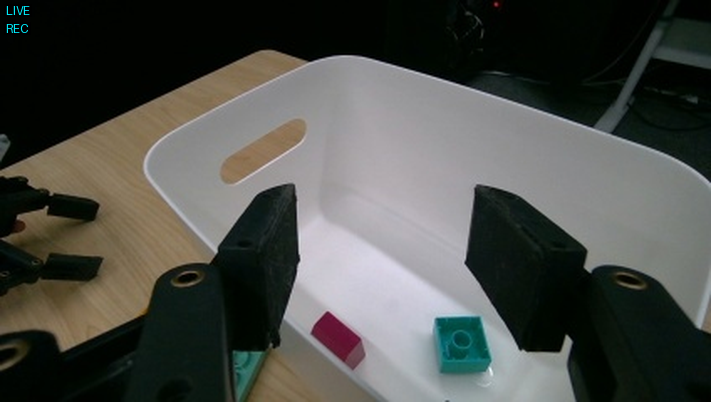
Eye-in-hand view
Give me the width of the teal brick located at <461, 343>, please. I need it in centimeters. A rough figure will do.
3 cm.
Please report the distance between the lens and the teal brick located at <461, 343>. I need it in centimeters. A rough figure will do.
25 cm.
